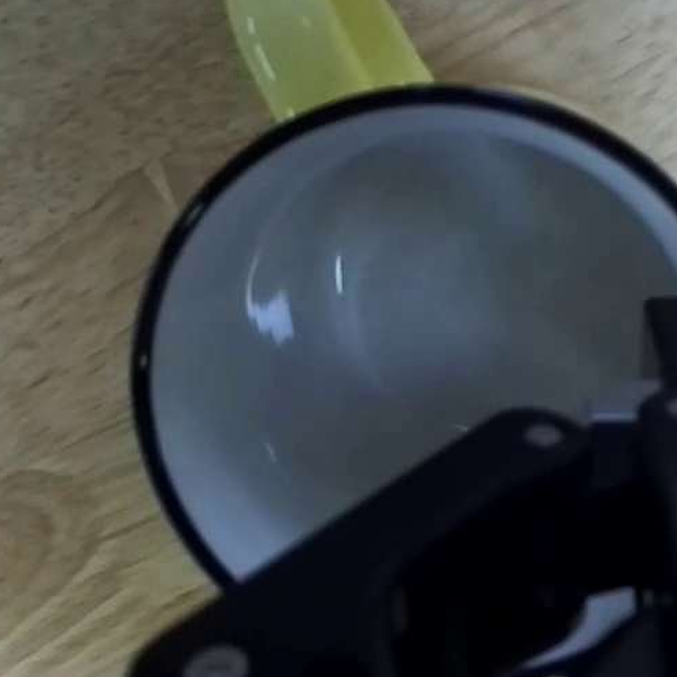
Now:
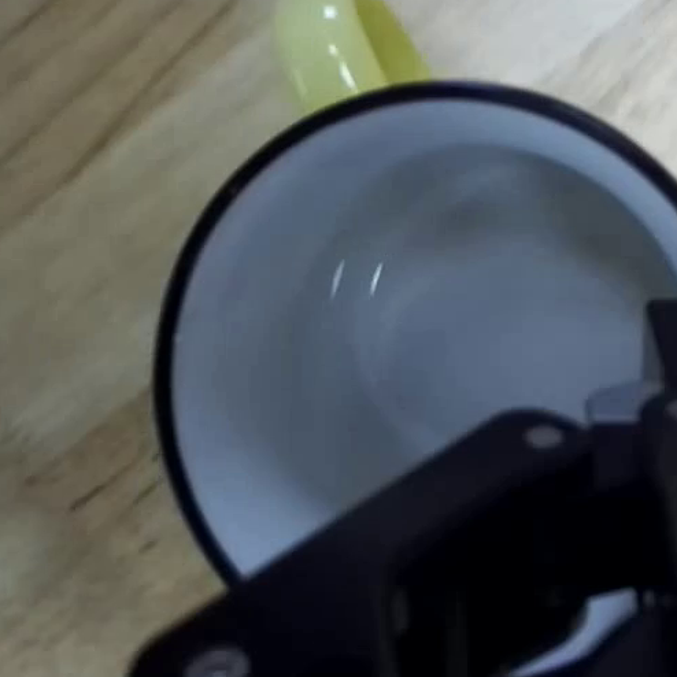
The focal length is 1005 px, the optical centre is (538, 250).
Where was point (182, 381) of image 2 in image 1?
moved
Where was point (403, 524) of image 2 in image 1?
on the gripper
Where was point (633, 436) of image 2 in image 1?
on the gripper
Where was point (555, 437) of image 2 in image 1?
on the gripper
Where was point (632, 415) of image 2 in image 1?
on the gripper
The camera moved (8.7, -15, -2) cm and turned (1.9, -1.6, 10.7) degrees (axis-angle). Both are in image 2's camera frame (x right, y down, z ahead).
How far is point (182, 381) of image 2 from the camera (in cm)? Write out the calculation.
In image 1: it moved, so can't triangulate
Depth ≈ 16.7 cm
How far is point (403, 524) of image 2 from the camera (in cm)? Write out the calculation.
In image 1: it moves with the camera, so can't triangulate
Depth ≈ 10.4 cm
